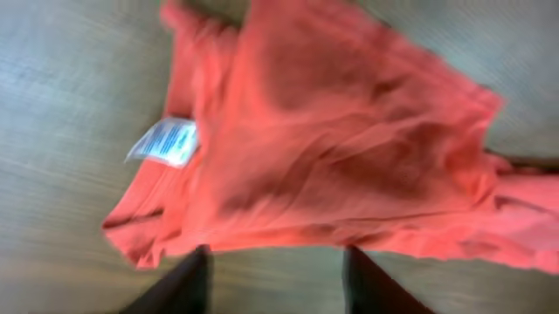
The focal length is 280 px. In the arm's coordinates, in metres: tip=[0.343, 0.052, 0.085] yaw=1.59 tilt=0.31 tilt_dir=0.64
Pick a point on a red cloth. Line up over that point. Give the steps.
Red cloth: at (341, 160)
Going straight down, the gripper lands at: (251, 123)
Gap right in the image ≈ 0.058 m
Gap up in the image ≈ -0.036 m
Image right, in the arm's axes = (cos(yaw), sin(yaw)) = (cos(1.59), sin(1.59)) = (-0.019, 1.000)
Image up, in the arm's axes = (-sin(yaw), cos(yaw)) = (-1.000, -0.019)
Move = gap right × image right + gap up × image up = 0.058 × (-0.019, 1.000) + (-0.036) × (-1.000, -0.019) = (0.035, 0.059) m
Goal = tip + move = (0.343, 0.052) + (0.035, 0.059) = (0.378, 0.111) m
Distance to move = √(0.035² + 0.059²) = 0.069 m
Lined up to begin with (within 0.02 m)? 0.069 ≥ 0.02, so no
